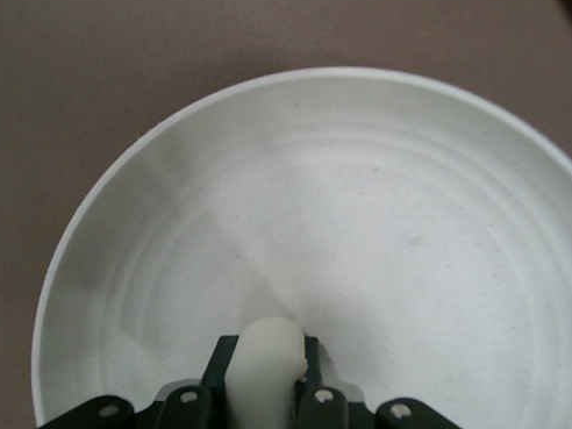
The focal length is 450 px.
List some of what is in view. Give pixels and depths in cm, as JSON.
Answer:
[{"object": "small pale bun", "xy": [270, 344], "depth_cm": 13.2}]

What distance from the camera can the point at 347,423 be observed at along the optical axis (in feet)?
0.35

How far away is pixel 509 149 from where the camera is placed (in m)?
0.14

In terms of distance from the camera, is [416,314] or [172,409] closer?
[172,409]

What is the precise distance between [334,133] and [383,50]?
0.111 feet

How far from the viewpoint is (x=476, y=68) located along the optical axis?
151 mm

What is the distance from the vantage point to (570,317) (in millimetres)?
148

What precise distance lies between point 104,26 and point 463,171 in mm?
135

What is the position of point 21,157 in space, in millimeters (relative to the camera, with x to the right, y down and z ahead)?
(-97, -21, 166)

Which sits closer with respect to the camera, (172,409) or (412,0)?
(172,409)

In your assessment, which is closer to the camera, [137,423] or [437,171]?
[137,423]

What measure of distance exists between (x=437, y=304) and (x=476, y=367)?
1.05 inches

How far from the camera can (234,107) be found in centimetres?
14.6

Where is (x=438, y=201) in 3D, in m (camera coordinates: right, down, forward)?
(0.052, -0.004, 0.151)

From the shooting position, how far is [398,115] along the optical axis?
14.7cm

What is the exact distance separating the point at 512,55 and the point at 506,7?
16 millimetres

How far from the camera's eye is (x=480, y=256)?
151 mm

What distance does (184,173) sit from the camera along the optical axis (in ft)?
0.51
